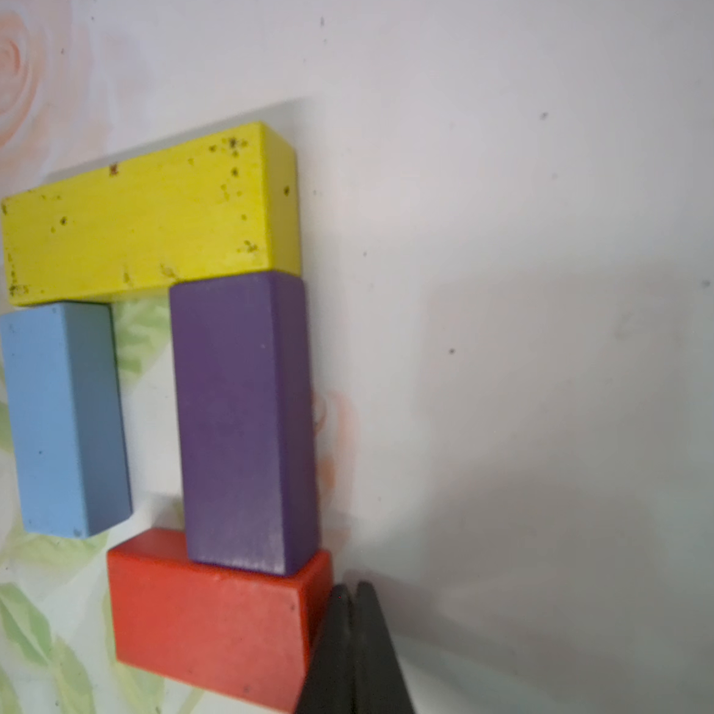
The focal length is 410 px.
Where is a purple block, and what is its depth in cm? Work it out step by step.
Pixel: (237, 318)
Edge pixels: (236, 275), (255, 570)
Size in pixels = sqrt((255 - 236)**2 + (570 - 275)**2) = 296 px
Actual size ~ 6.2 cm
Depth = focal length * actual size / size in pixels = 410 * 6.2 / 296 = 8.6 cm
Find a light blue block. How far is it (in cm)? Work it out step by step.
Pixel: (58, 338)
Edge pixels: (11, 426), (120, 414)
Size in pixels = sqrt((120 - 11)**2 + (426 - 414)**2) = 110 px
Actual size ~ 3.2 cm
Depth = focal length * actual size / size in pixels = 410 * 3.2 / 110 = 11.9 cm
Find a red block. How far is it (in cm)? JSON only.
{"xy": [212, 626], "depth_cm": 9.8}
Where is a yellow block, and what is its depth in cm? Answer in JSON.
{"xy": [184, 214], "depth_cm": 9.3}
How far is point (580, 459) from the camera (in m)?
0.08
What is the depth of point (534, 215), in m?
0.08
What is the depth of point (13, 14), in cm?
13.0
